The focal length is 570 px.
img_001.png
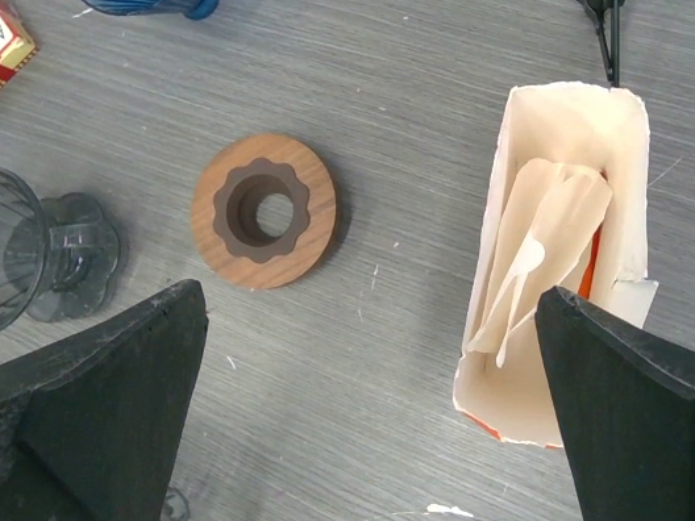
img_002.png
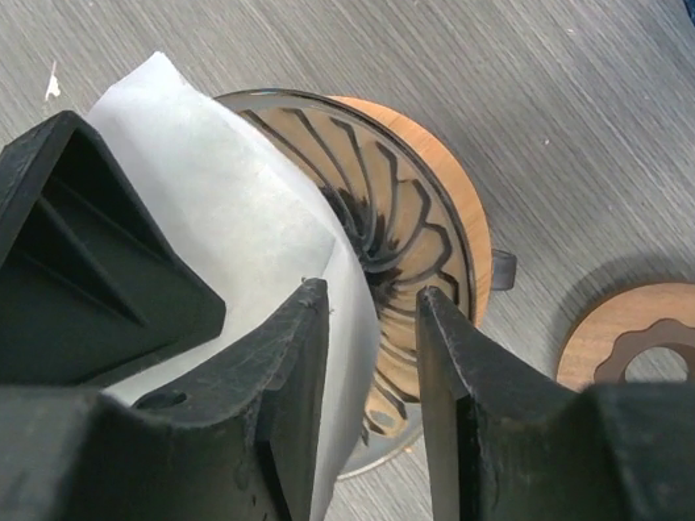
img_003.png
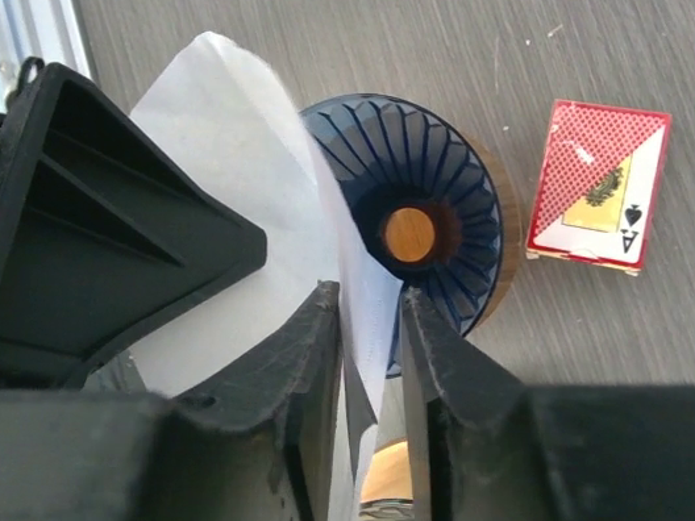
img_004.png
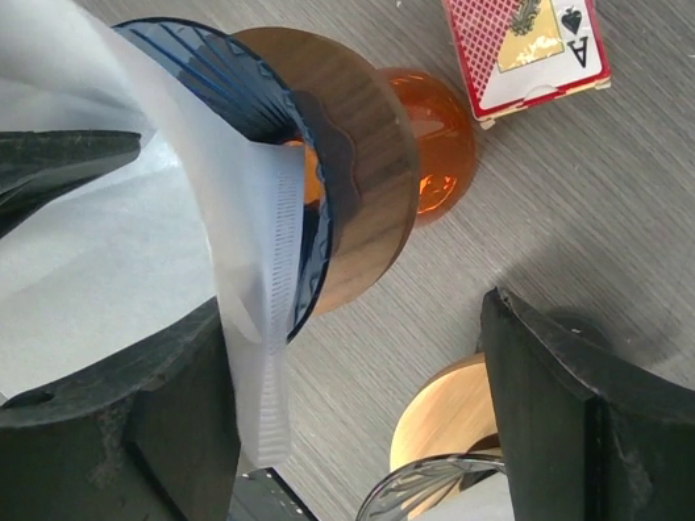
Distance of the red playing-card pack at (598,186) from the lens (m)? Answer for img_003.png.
0.330
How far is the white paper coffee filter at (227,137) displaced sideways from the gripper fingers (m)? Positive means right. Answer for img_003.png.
-0.043
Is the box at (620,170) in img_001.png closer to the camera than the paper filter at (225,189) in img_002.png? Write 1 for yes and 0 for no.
0
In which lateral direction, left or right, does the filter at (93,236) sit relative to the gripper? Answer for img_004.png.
left
